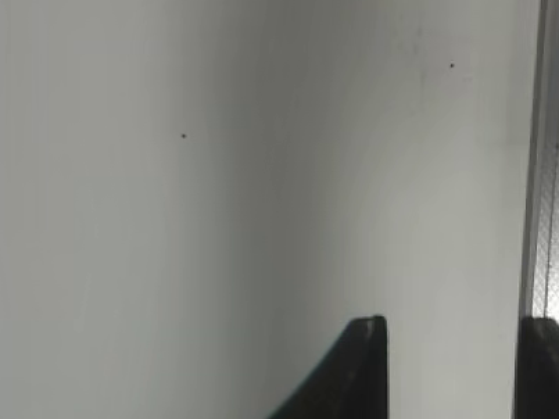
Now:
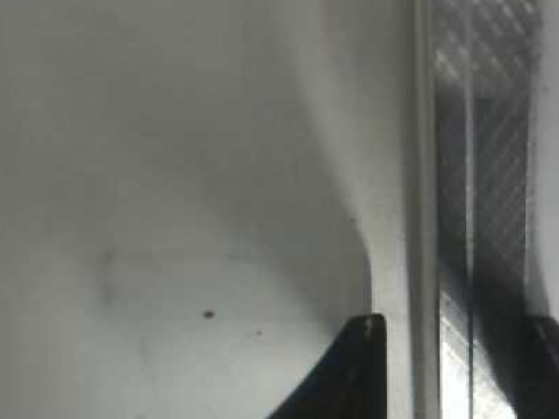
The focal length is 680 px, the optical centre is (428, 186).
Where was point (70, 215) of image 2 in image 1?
[415, 9]
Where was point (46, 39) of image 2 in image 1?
out of view
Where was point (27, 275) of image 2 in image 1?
[394, 32]
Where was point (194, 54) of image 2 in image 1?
out of view
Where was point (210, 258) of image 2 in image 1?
[460, 36]
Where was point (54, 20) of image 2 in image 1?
out of view
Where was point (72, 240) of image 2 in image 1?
[413, 20]
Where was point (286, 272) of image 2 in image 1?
[488, 47]
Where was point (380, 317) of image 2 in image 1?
on the gripper
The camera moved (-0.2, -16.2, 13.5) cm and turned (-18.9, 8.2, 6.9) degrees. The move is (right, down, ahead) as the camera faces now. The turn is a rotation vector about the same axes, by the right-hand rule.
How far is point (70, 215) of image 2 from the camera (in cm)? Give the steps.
Match in image 1: (415, 9)
Lens distortion: small
Without the rotation = (415, 9) rotated by (18.9, -8.2, -6.9) degrees = (265, -259)
Disparity in y = -259 - 215 = -474 px
Pixels from centre = -259 - 186 = -445 px
Depth = (focal length * move down - pixels from centre * move ahead) / disparity = (680 * (-16.2) - (-445) * 13.5) / (-474) = (-11016 - (-6007.5)) / (-474) = -5008.5 / (-474) = 10.6 cm
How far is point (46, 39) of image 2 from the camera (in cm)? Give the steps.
Match in image 1: out of view, so can't triangulate
Depth by eye: about 9.7 cm
